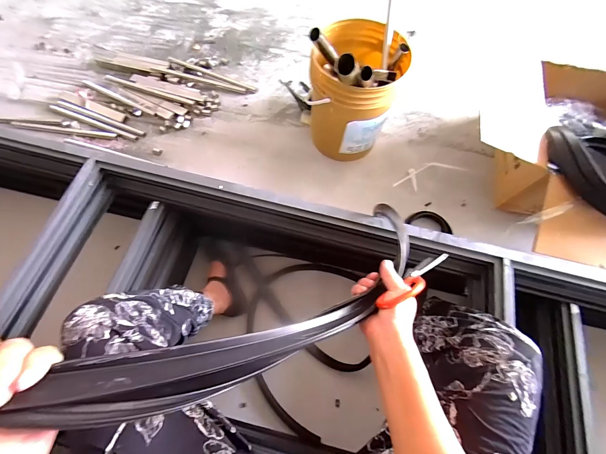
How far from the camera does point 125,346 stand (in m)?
0.414

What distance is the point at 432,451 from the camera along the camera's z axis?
1.020 feet

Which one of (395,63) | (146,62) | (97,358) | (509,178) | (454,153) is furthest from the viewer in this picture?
(146,62)

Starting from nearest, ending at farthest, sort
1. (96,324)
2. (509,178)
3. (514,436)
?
1. (514,436)
2. (96,324)
3. (509,178)

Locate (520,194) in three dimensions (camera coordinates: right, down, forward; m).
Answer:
(0.772, -0.114, 1.029)

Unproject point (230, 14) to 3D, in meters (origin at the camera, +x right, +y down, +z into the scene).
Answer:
(-0.375, -1.096, 1.491)

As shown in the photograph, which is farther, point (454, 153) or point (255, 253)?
point (454, 153)

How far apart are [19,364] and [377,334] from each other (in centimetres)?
34.9

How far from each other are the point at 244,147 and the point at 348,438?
1.057 meters

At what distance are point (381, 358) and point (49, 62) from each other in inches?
72.03

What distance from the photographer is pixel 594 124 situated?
1.056 meters

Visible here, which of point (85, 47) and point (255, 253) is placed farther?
point (85, 47)

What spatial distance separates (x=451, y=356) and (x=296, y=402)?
0.551 metres

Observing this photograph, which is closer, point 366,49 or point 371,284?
point 371,284

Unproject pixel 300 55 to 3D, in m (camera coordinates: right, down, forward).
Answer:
(-0.010, -0.813, 1.373)

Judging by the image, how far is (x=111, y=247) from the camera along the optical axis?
3.189 ft

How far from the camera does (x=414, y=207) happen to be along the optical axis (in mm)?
1070

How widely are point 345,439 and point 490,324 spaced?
55.4 centimetres

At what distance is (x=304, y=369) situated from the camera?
0.873 metres

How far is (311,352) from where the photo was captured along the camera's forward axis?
2.917ft

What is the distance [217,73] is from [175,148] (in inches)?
17.23

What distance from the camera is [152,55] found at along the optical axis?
4.471ft

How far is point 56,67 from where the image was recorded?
131.4 cm
